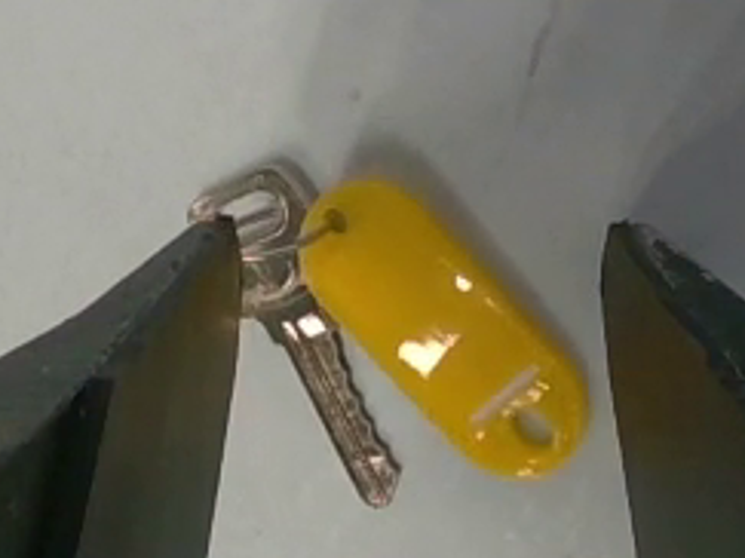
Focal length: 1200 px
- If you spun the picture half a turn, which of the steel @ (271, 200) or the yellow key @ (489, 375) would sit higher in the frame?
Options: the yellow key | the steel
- the yellow key
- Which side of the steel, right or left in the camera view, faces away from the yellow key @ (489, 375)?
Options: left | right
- left
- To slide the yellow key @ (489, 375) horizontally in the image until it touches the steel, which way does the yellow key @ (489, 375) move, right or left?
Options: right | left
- left
